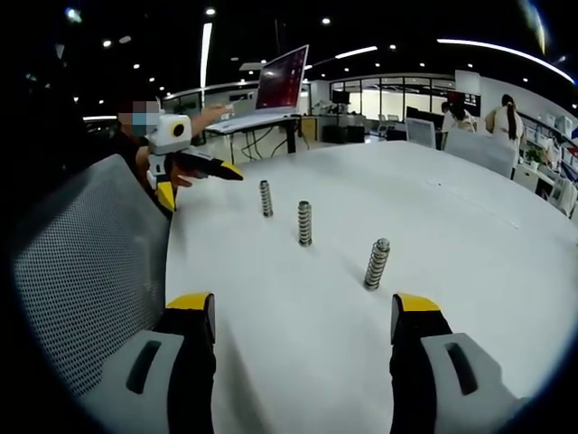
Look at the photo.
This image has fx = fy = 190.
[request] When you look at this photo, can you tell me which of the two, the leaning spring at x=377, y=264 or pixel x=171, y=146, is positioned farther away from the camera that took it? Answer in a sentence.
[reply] That would be pixel x=171, y=146.
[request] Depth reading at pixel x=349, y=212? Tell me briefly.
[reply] Roughly 30.7cm.
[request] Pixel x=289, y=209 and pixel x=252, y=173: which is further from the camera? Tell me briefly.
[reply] Pixel x=252, y=173, I'd say.
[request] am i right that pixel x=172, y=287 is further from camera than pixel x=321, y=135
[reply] nope
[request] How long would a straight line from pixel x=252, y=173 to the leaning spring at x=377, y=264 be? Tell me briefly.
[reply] About 45.4cm apart.
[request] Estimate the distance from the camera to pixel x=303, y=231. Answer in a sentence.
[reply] The camera is 23.8cm from pixel x=303, y=231.
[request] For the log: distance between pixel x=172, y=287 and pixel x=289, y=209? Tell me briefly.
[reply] Estimated: 22.3cm.
